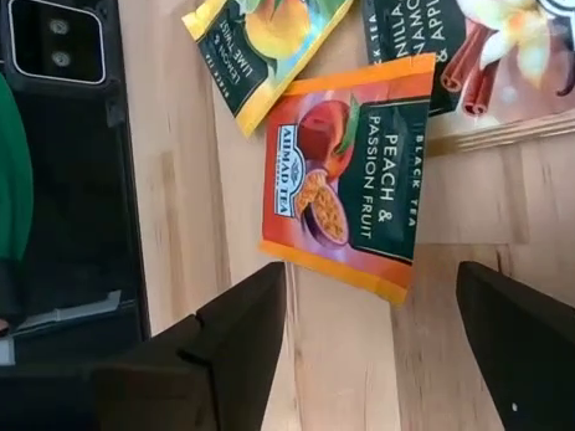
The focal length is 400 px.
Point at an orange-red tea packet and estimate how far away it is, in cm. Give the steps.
Position in the image: (347, 118)
Endpoints: (331, 275), (353, 73)
Span in pixels = sqrt((353 - 331)**2 + (275 - 73)**2) = 203 px
Actual span ~ 6.2 cm
Depth = focal length * actual span / span in pixels = 400 * 6.2 / 203 = 12.2 cm
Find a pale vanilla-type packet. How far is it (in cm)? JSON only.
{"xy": [570, 57], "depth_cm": 8.4}
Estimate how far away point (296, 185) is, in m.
0.14
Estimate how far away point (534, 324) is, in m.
0.07
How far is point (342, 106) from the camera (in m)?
0.12
